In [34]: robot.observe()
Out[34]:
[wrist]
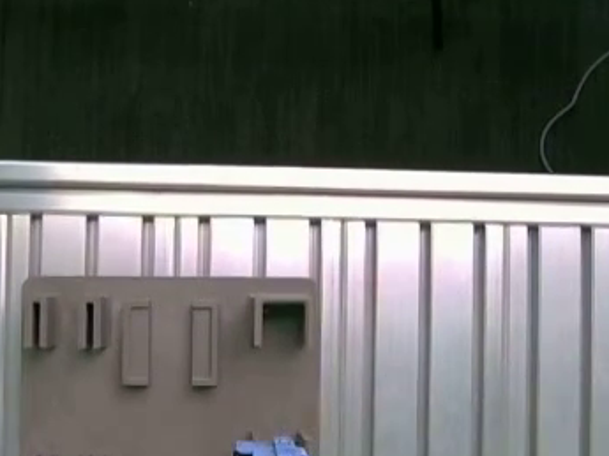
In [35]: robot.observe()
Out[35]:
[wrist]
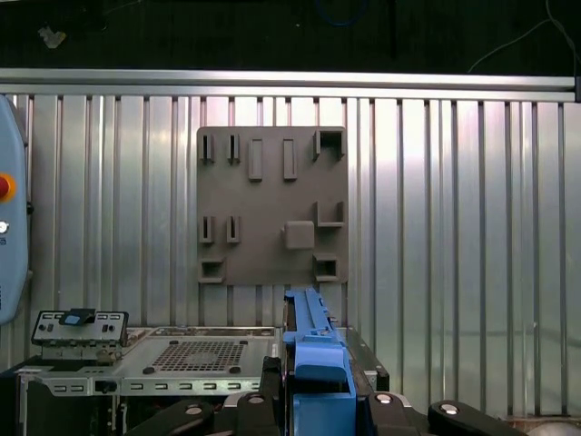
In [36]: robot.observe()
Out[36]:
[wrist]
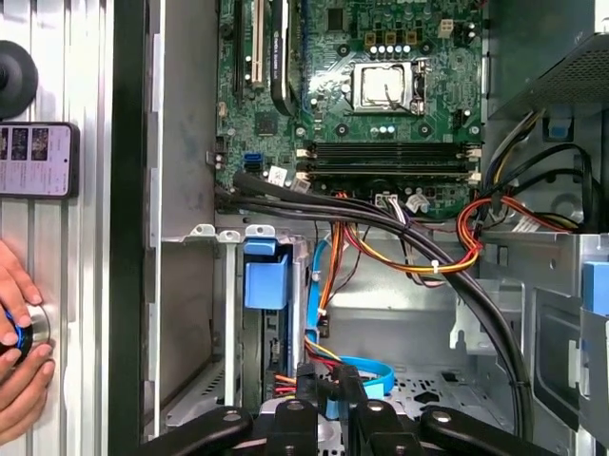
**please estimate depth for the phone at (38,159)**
Approximately 38.7 centimeters

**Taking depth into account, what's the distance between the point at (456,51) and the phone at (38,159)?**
Approximately 42.7 centimeters

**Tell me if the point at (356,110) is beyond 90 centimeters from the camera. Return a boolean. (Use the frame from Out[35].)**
False

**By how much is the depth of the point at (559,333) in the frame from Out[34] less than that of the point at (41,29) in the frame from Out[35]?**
78.8 centimeters

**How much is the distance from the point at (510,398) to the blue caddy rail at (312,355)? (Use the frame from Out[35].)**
Approximately 53.8 centimeters

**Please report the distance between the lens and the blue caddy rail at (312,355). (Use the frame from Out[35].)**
Approximately 12.1 centimeters

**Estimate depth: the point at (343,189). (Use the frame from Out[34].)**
Approximately 51.4 centimeters

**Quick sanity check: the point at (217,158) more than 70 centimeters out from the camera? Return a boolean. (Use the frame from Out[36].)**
False

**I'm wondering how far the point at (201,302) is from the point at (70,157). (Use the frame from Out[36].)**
Approximately 20.8 centimeters

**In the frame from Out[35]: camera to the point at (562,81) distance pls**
Approximately 51.9 centimeters

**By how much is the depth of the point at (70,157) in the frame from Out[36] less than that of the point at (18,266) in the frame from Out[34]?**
9.6 centimeters

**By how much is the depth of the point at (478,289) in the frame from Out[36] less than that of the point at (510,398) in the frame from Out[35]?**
25.9 centimeters

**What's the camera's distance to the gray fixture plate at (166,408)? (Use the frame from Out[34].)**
Approximately 46.5 centimeters

